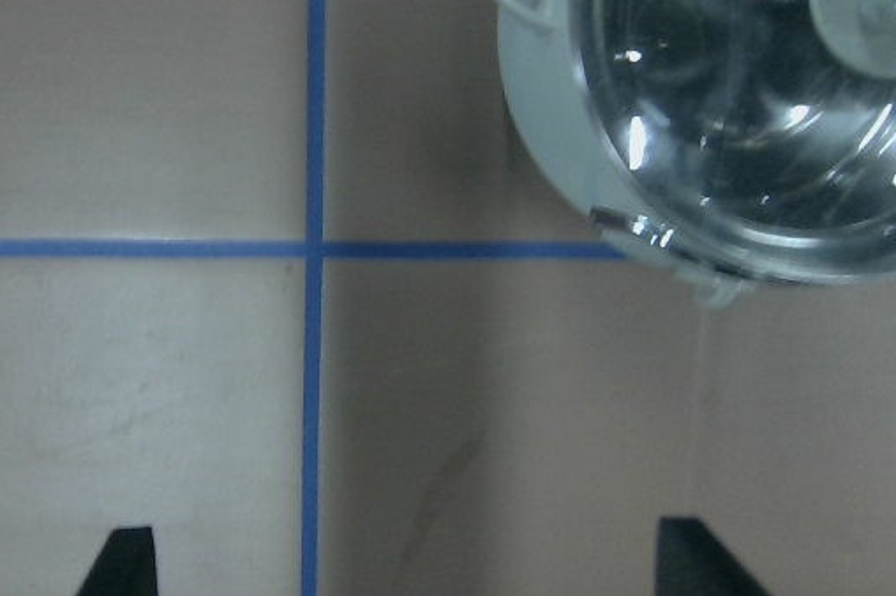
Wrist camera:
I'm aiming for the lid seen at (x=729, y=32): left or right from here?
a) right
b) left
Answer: a) right
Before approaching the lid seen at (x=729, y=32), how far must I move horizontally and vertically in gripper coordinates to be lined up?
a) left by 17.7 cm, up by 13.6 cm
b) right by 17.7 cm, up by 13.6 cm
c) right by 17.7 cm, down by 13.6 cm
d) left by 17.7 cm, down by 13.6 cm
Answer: b) right by 17.7 cm, up by 13.6 cm
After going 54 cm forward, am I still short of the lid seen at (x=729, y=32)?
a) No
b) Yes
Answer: a) No
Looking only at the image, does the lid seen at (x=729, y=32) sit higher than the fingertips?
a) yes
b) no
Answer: a) yes
